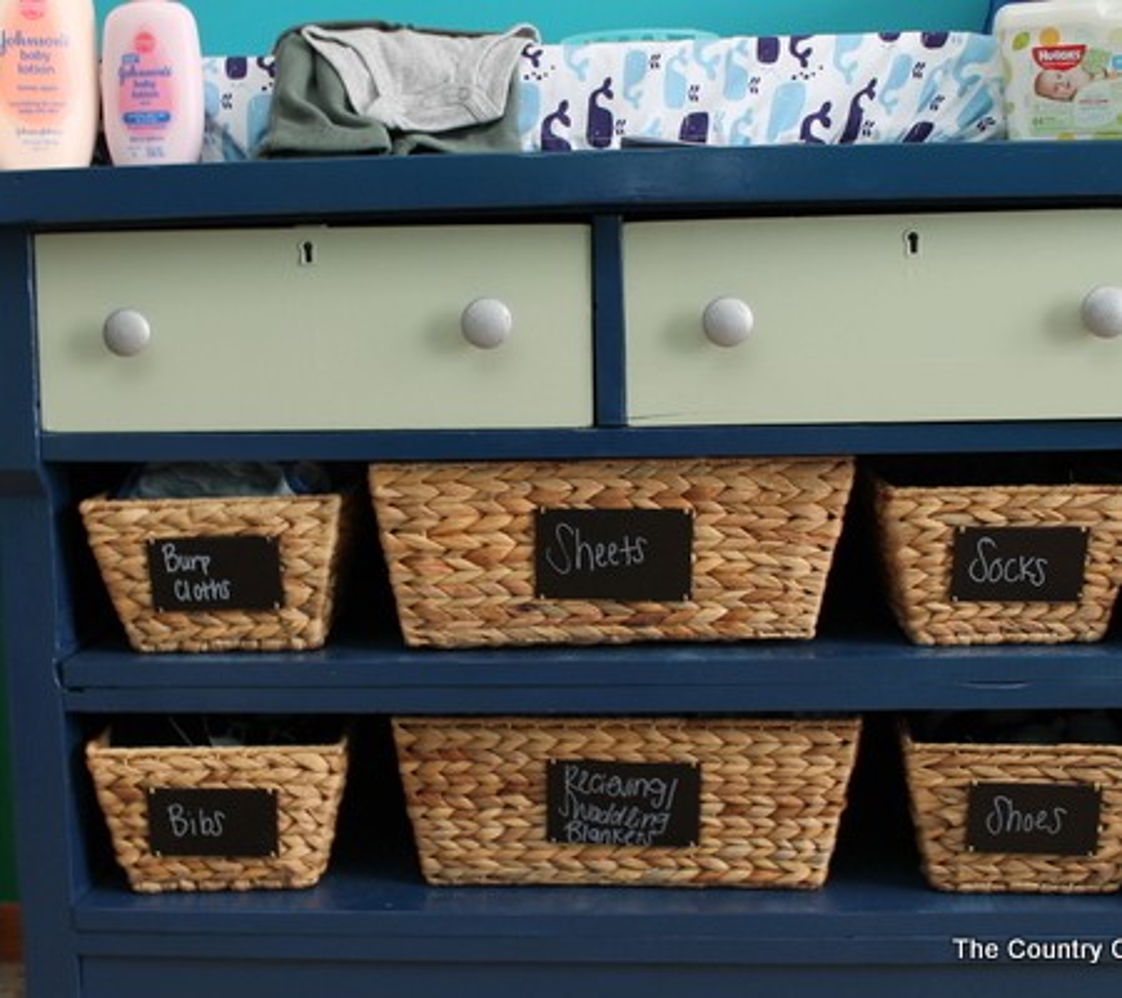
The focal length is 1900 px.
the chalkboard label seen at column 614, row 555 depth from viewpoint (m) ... 1.595
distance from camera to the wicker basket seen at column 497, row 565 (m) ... 1.603
